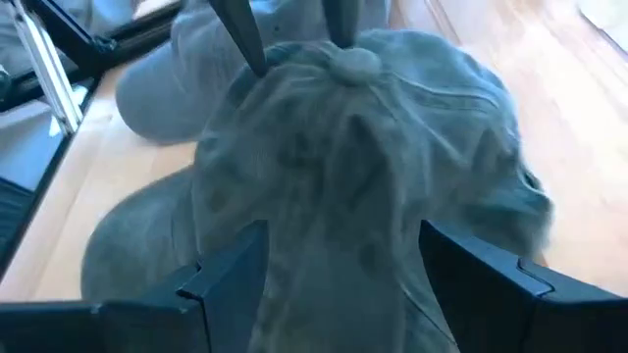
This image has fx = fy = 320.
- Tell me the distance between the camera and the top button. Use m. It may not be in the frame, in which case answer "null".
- approximately 0.141 metres
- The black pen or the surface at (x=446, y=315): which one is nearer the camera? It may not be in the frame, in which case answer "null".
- null
